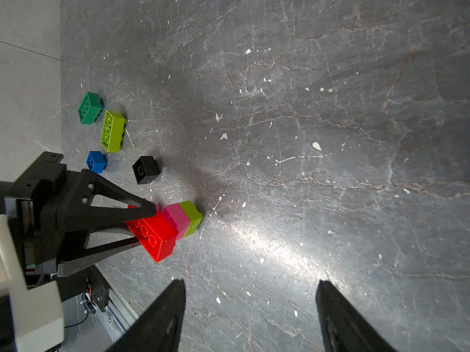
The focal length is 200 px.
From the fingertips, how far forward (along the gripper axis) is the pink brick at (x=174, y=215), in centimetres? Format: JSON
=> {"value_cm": 13}
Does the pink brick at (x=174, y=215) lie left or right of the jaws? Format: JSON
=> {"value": "left"}
